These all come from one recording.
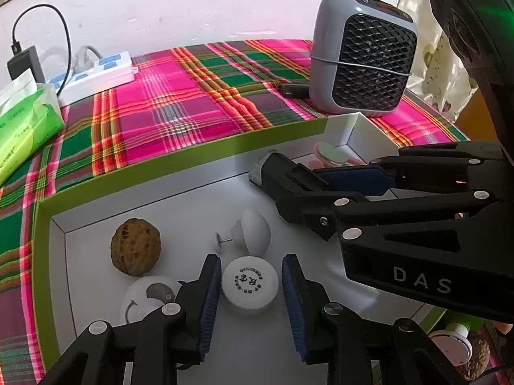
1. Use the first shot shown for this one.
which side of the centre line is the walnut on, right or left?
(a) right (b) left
b
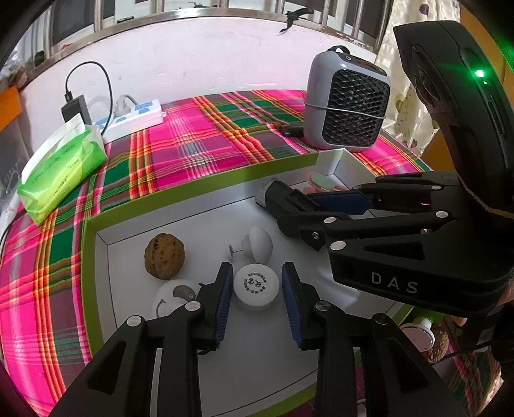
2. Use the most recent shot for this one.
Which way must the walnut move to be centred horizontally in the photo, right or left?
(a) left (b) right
b
